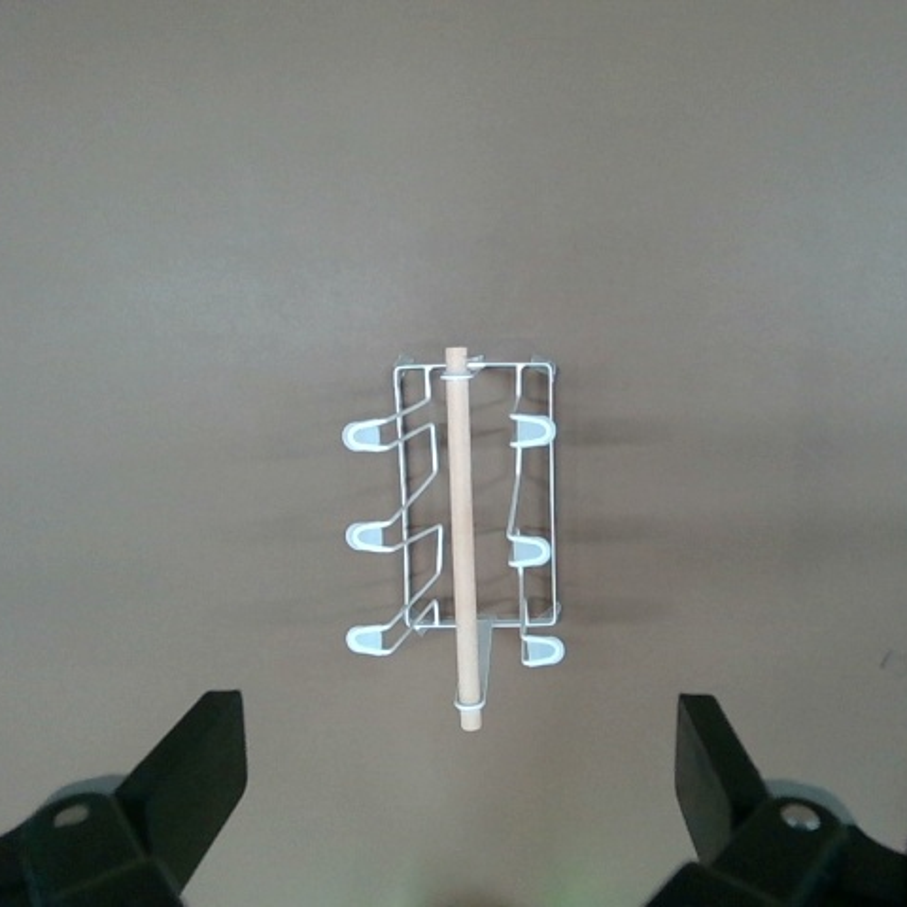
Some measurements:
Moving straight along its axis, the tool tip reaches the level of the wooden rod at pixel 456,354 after 29 cm.
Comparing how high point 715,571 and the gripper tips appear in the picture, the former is higher.
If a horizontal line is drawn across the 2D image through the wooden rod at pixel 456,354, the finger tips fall below it.
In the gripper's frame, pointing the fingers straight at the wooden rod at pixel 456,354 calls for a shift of 2 cm left and 10 cm up.
